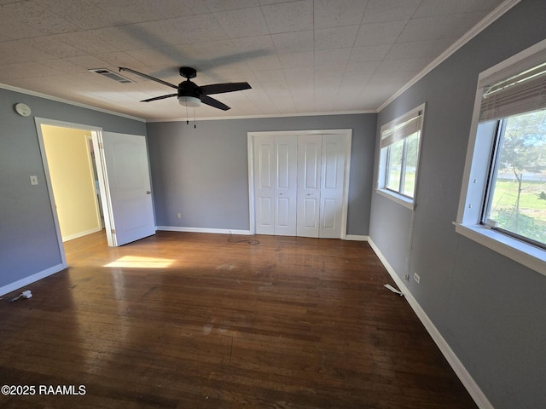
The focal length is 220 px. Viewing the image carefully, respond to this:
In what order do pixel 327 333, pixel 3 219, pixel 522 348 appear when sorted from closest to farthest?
1. pixel 522 348
2. pixel 327 333
3. pixel 3 219

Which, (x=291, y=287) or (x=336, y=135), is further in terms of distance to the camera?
(x=336, y=135)

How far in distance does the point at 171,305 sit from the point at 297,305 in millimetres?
1355

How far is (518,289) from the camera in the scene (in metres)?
1.12

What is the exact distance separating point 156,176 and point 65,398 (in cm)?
412

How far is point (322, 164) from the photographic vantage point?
4.17m

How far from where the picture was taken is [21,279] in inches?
107

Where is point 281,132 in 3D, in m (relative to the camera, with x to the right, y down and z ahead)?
(0.17, -1.40, 4.20)

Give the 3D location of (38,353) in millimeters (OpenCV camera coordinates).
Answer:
(-1876, 1192, 1727)

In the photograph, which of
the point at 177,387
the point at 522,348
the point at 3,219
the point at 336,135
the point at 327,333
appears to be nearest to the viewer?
the point at 522,348

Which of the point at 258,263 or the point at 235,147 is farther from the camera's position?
the point at 235,147

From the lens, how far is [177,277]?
2.90 metres

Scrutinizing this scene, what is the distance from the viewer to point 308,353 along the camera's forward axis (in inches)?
67.6

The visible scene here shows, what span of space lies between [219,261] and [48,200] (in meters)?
2.50

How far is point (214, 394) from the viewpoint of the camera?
4.63 feet

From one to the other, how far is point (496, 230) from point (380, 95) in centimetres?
233

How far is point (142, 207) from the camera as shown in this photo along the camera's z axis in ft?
14.8

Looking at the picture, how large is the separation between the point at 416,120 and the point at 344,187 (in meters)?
1.96

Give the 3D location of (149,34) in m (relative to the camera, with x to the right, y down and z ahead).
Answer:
(-0.89, -1.23, 1.56)

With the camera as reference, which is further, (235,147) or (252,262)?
(235,147)

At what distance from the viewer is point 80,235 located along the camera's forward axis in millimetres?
4680

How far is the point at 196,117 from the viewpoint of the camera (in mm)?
4312

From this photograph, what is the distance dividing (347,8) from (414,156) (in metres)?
1.81
